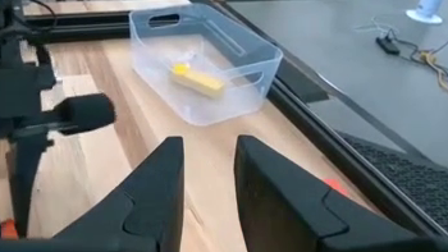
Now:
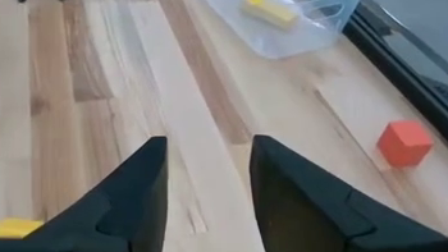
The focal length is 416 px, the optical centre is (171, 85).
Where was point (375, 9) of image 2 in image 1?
[312, 76]
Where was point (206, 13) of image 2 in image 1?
[138, 85]
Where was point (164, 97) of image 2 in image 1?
[91, 170]
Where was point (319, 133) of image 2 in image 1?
hidden
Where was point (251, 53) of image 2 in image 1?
[180, 122]
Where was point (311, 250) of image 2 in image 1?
on the gripper
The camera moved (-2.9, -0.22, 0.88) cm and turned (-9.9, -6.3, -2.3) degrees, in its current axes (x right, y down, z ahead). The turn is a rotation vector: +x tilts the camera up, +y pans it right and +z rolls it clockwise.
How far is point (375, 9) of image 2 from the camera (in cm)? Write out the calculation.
Match in image 1: (312, 76)
Lens distortion: small
Without the rotation = (312, 76) rotated by (9.9, 6.3, 2.3) degrees = (370, 8)
Shift in x = 370 − 375 = -5 px, too small to triangulate
Estimated depth ≈ 259.7 cm
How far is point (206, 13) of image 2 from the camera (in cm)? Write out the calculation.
Match in image 1: (138, 85)
Lens distortion: small
Without the rotation = (138, 85) rotated by (9.9, 6.3, 2.3) degrees = (185, 12)
Shift in x = 185 − 206 = -21 px
Pixels from centre = 185 − 171 = 14 px
Depth = (focal length × move right − pixels from centre × move ahead) / shift = (416 × (-2.9) − 14 × 0.88) / (-21) = (-1206.4 − 12.32) / (-21) = -1218.72 / (-21) = 58.0 cm
